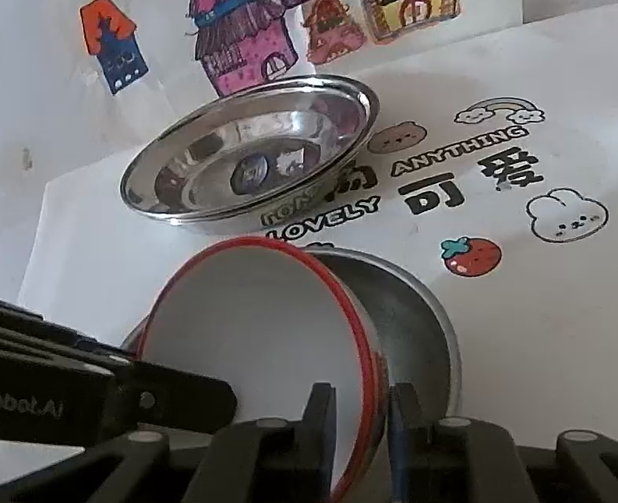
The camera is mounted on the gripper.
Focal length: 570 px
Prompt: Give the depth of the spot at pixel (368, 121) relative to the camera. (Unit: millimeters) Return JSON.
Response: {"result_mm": 337}

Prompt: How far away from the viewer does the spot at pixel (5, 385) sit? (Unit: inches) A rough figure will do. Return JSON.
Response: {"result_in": 4}

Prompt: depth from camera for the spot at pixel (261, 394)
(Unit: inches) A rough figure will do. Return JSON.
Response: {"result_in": 7}

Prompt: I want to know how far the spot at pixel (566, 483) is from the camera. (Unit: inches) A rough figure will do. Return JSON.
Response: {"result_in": 3}

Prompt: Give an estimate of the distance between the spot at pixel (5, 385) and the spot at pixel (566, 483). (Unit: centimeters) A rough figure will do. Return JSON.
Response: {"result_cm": 11}

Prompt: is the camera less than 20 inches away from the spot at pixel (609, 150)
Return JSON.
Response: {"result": true}

